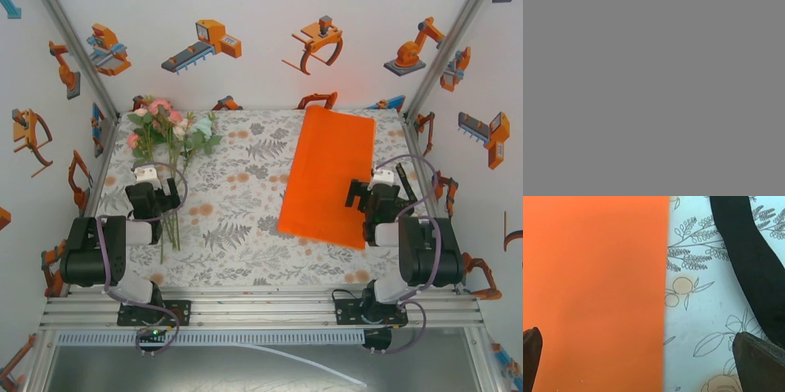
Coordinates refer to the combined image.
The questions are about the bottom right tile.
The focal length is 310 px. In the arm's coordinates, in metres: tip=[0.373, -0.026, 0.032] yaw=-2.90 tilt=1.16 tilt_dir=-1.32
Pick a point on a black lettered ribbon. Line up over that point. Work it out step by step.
Black lettered ribbon: at (756, 262)
Where the gripper would land: (637, 345)
Offset right in the image ≈ 0.068 m
Offset up in the image ≈ 0.047 m
Image right, in the arm's axes = (cos(yaw), sin(yaw)) = (cos(-2.90), sin(-2.90)) = (-0.971, -0.239)
Image up, in the arm's axes = (-sin(yaw), cos(yaw)) = (0.239, -0.971)
Move = offset right * image right + offset up * image up = 0.068 * (-0.971, -0.239) + 0.047 * (0.239, -0.971) = (-0.055, -0.062) m
New position = tip + move = (0.373, -0.026) + (-0.055, -0.062) = (0.318, -0.088) m
Length of the move = sqrt((-0.055)^2 + (-0.062)^2) = 0.083 m
Lined up before the move (within 0.02 m)? 0.083 >= 0.02, so no
